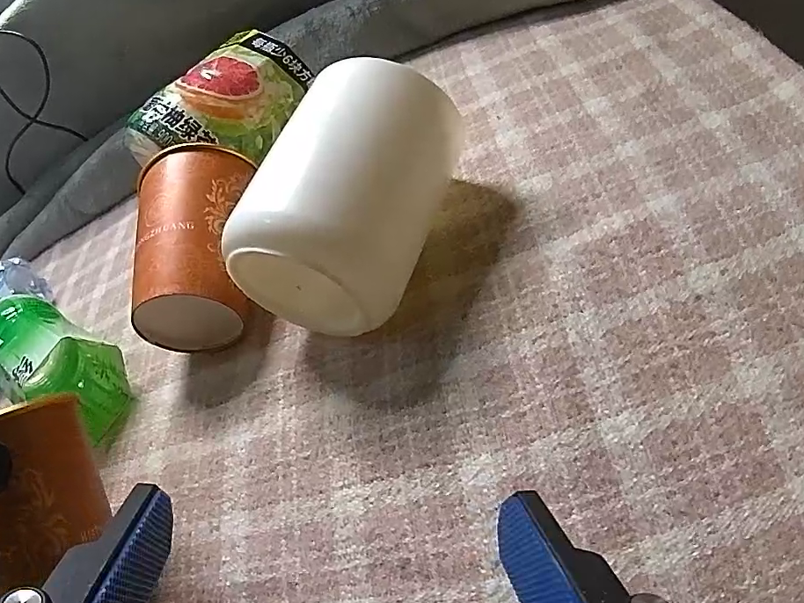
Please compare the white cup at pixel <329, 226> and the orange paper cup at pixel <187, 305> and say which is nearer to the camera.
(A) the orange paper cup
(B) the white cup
(B)
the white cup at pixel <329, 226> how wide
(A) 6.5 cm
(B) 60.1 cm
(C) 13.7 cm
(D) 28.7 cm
(A)
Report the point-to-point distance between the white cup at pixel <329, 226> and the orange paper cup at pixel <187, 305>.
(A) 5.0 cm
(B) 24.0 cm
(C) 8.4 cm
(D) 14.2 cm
(C)
